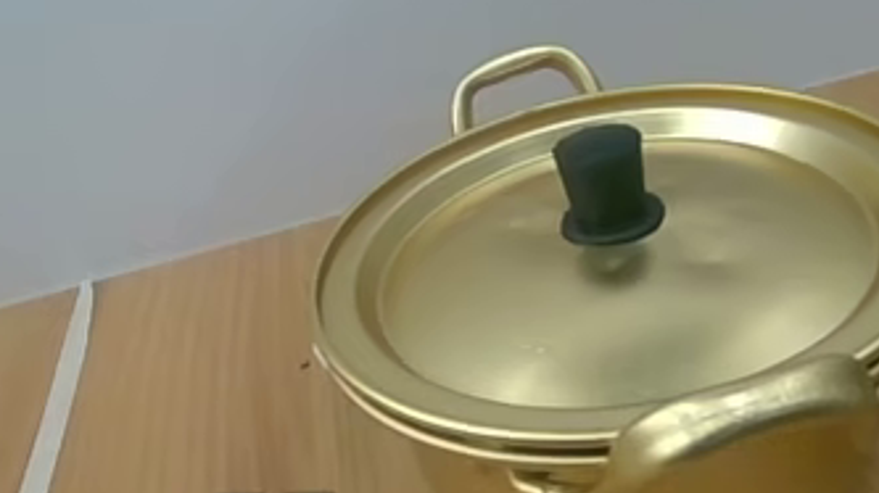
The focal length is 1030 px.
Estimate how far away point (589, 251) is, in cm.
27.1
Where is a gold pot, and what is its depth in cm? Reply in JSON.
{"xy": [632, 312], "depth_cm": 25.2}
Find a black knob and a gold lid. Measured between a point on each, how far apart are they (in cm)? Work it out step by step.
Black knob: at (613, 212), depth ≈ 26.8 cm
Gold lid: at (492, 330), depth ≈ 26.3 cm
Gap in the image plane ≈ 4.4 cm
Depth gap = 26.8 - 26.3 = 0.5 cm
Distance = √(gap in the image plane² + depth gap²) = √(4.4² + 0.5²) = 4.4 cm
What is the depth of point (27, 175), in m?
0.474
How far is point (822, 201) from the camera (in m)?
0.278
